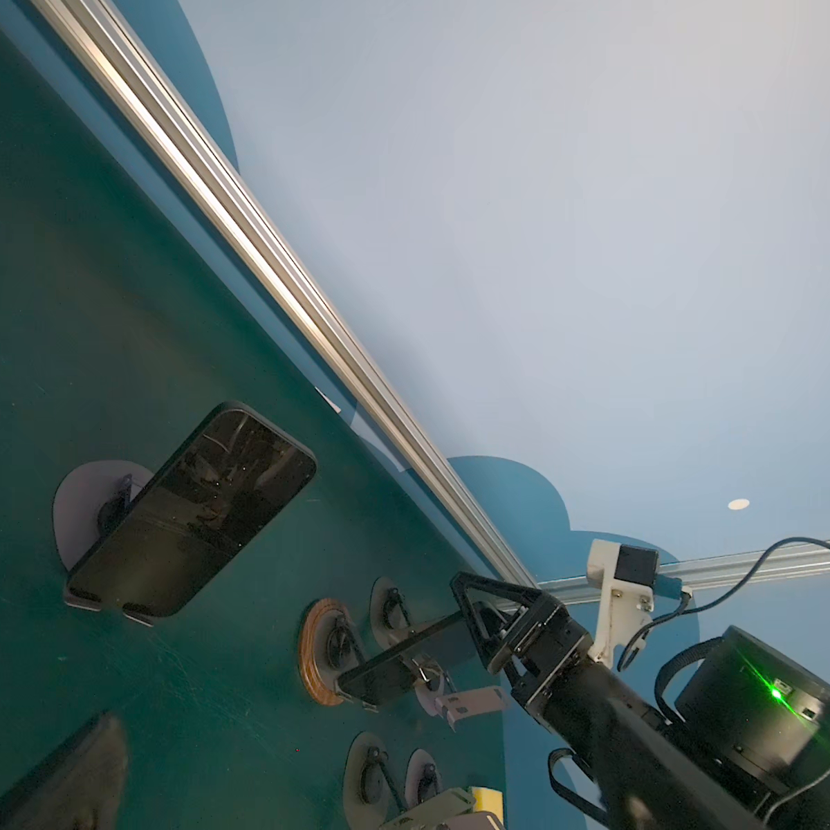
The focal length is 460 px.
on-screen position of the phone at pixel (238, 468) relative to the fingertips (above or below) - above
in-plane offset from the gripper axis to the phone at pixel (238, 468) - left 6 cm / down 3 cm
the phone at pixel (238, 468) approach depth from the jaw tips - 16 cm
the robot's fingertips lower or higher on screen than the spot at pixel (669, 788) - higher
